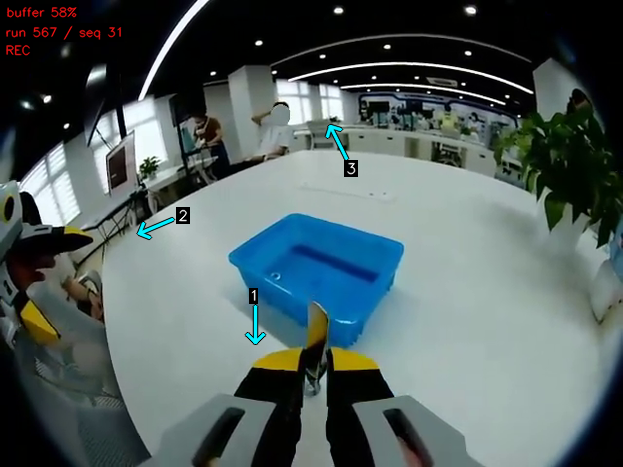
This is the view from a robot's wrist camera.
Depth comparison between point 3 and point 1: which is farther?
Farther: point 3

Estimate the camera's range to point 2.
I'd say 48 cm.

